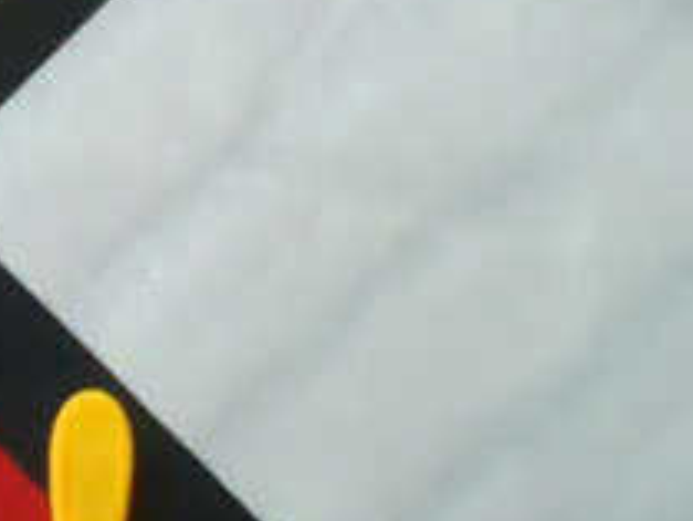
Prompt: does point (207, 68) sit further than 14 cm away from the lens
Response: Yes

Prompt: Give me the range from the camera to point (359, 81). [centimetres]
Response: 30.2 cm

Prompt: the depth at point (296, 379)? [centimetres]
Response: 30.5 cm

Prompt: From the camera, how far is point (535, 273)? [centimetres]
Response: 30.9 cm

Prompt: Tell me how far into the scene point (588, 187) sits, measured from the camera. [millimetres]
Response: 309 mm

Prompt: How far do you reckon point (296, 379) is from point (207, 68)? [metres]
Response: 0.066 m

